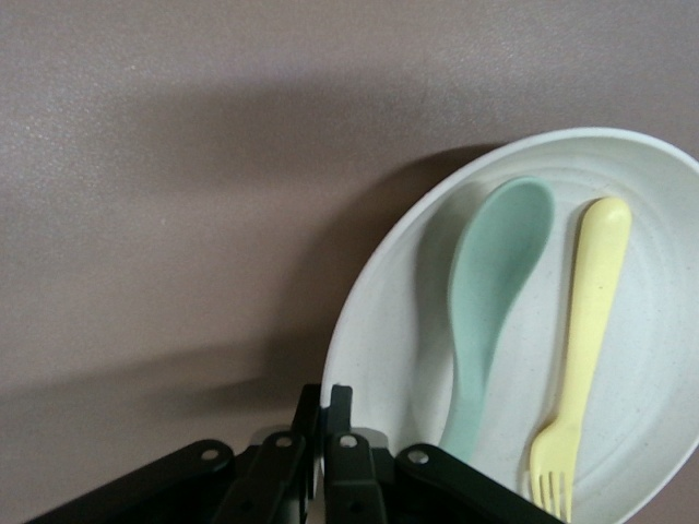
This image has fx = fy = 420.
d(the plate at (382, 350), the fork at (585, 338)): 9.1cm.
real distance point (188, 354) to point (400, 361): 7.9cm.
point (188, 354) depth from viewpoint: 15.2cm.
greater camera distance (point (378, 396), point (319, 90)): Point (378, 396).
distance camera to the fork at (585, 338): 18.1cm.
farthest of point (314, 60) and the plate at (382, 350): The plate at (382, 350).
